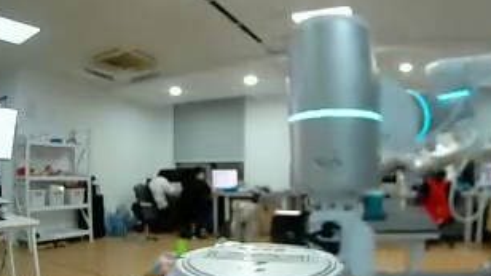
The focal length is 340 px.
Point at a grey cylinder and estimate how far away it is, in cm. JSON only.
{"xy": [332, 75], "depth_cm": 32.0}
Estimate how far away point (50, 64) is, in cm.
396.2
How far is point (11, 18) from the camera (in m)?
2.536
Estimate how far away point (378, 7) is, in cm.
292.5
